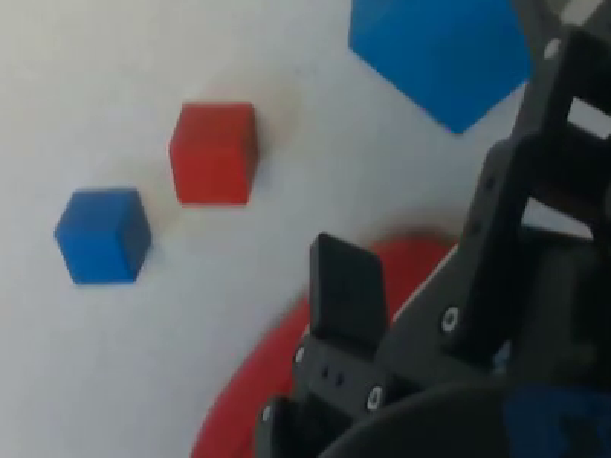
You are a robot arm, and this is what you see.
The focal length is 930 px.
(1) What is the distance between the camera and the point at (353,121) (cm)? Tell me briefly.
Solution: Along the camera's viewing axis, the point at (353,121) is 36.9 centimeters out.
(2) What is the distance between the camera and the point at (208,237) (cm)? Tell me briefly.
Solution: Along the camera's viewing axis, the point at (208,237) is 41.6 centimeters out.
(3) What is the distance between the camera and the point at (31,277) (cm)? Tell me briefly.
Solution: Along the camera's viewing axis, the point at (31,277) is 44.2 centimeters out.
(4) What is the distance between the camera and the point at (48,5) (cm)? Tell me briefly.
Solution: Along the camera's viewing axis, the point at (48,5) is 35.0 centimeters out.
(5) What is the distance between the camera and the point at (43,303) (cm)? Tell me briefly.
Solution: Along the camera's viewing axis, the point at (43,303) is 45.3 centimeters out.
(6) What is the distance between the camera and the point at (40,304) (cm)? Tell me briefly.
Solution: Along the camera's viewing axis, the point at (40,304) is 45.3 centimeters out.
